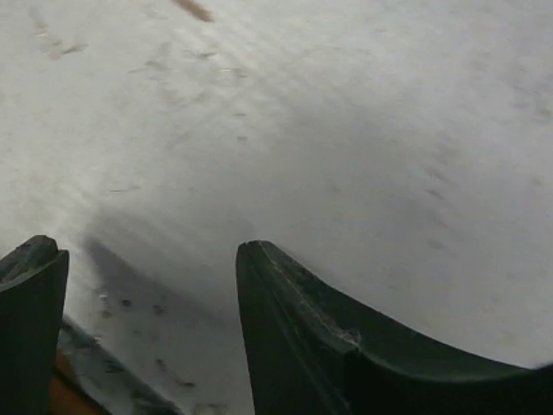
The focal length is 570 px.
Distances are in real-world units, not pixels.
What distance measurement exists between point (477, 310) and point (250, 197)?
6.3 cm

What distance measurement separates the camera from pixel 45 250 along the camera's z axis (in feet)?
0.412

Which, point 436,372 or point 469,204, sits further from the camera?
point 469,204

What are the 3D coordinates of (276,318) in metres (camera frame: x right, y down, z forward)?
(0.000, 0.021, 0.111)

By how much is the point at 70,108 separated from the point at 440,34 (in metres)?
0.099

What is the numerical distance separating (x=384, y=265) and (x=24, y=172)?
10.3cm

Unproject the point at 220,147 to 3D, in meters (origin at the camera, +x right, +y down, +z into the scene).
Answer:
(-0.015, -0.016, 0.154)

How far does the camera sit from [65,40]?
0.499 feet

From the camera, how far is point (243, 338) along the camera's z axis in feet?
0.509

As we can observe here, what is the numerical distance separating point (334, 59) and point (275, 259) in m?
0.058

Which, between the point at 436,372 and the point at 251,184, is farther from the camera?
the point at 251,184

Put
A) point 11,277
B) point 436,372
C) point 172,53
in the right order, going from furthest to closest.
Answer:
point 172,53
point 11,277
point 436,372

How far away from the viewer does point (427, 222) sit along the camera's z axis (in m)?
0.155

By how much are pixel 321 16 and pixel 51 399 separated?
128 millimetres

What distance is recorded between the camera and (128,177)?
0.156 metres

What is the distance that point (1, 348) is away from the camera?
90 millimetres

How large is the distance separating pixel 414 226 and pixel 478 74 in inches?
1.59

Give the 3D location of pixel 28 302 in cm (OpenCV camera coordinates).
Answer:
(-4.9, 1.9, 10.7)

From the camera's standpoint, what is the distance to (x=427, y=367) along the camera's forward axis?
0.071m

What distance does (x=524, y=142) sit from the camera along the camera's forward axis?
15.2 cm

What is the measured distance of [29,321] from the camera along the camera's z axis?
109mm

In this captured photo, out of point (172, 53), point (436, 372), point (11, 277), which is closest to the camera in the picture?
point (436, 372)
